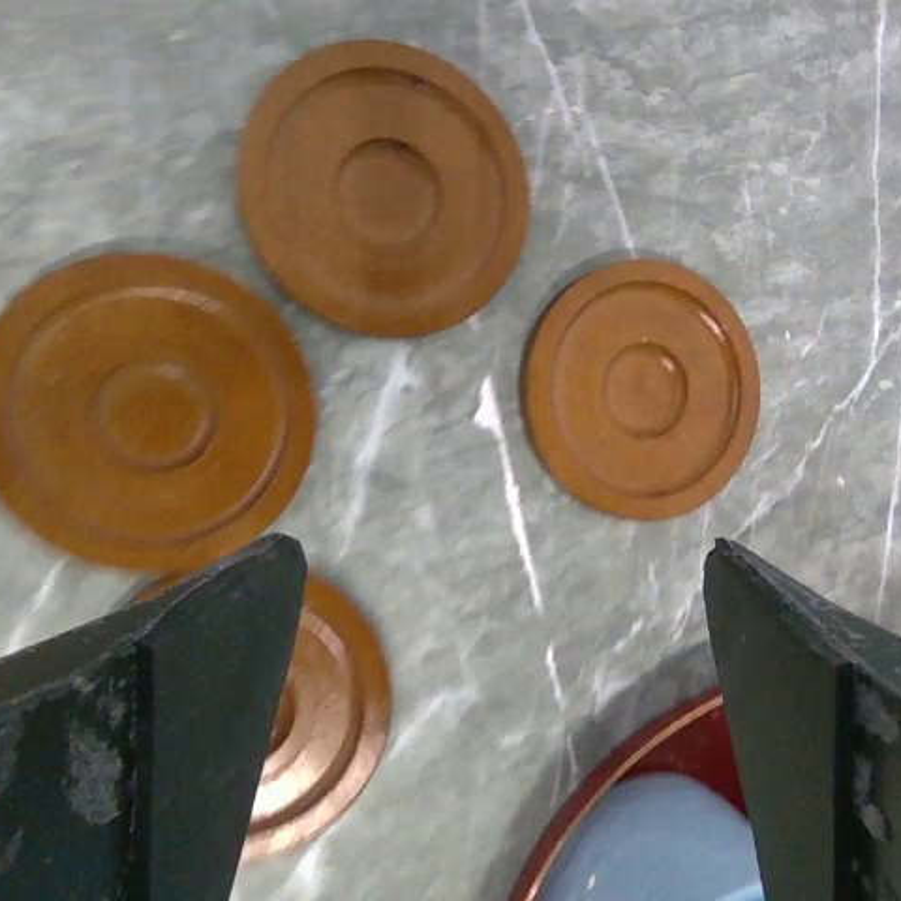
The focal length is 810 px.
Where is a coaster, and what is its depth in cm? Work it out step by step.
Position in the image: (383, 183)
Endpoints: (239, 189), (526, 189)
Size in the image = 526 - 239 = 287 px
Actual size ≈ 10.7 cm
Distance = focal length * actual size / size in the image = 810 * 10.7 / 287 = 30.2 cm
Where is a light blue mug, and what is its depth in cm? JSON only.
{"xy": [659, 845], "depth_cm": 29.5}
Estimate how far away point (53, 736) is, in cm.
7.3
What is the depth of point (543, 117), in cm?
33.2
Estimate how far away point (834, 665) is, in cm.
8.6
